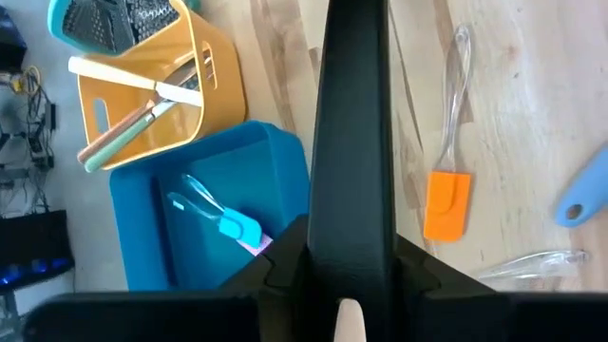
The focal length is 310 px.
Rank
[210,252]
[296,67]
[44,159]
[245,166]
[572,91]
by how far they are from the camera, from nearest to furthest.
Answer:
[572,91] < [296,67] < [245,166] < [210,252] < [44,159]

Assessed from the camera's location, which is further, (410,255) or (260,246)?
(260,246)

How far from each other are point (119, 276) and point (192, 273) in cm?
205.4

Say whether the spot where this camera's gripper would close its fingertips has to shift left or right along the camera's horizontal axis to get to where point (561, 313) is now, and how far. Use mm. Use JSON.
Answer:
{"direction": "right", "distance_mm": 20}

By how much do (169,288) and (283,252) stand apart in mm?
415

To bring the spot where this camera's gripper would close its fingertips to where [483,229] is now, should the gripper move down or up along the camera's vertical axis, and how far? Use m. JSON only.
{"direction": "down", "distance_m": 0.027}

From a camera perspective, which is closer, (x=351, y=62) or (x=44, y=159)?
(x=351, y=62)

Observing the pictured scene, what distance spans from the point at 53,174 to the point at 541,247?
118.96 inches

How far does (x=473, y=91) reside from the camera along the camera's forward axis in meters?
0.25

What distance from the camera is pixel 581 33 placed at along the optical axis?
0.700ft

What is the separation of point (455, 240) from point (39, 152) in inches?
121.60

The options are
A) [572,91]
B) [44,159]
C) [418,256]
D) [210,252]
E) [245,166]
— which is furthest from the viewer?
[44,159]

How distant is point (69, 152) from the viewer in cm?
223.7

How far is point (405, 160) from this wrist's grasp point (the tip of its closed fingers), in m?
0.19

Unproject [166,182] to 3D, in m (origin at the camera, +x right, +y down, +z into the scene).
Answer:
(-0.194, 0.012, 0.425)

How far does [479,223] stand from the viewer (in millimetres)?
252

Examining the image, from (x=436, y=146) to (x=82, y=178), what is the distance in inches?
101.70

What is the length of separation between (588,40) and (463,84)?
0.08 meters

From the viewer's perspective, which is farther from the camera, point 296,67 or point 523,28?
point 296,67

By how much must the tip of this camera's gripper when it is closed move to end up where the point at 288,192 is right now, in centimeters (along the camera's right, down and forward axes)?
(-2.7, -0.3, 16.6)

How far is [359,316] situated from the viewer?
6.7cm

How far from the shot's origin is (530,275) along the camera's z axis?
23.8cm

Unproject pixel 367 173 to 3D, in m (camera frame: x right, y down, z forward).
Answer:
(0.015, 0.000, 0.075)

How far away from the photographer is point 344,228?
0.07 m

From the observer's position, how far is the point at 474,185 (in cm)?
25.2

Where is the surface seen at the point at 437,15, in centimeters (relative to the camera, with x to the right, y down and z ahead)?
(11.0, -13.3, 25.6)

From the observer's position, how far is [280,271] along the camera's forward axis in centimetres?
6.6
